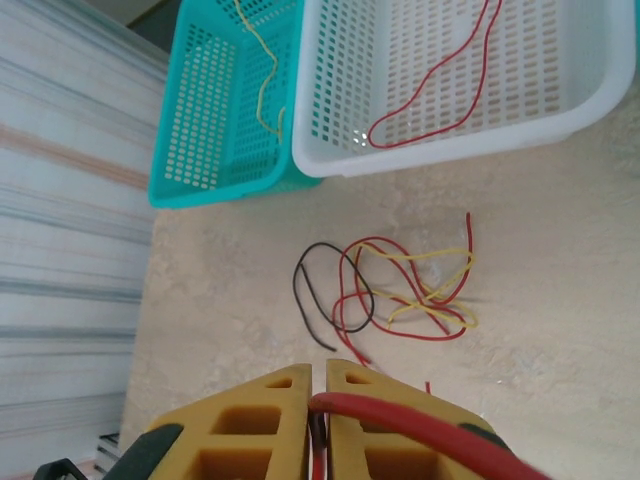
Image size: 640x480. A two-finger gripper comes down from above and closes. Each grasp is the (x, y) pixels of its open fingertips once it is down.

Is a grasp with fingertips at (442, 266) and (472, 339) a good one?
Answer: Yes

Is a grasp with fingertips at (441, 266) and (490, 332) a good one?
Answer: Yes

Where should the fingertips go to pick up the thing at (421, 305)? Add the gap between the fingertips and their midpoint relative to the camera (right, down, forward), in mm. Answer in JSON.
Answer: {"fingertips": [[429, 275], [485, 332]], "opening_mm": 72, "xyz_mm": [128, 60, 362]}

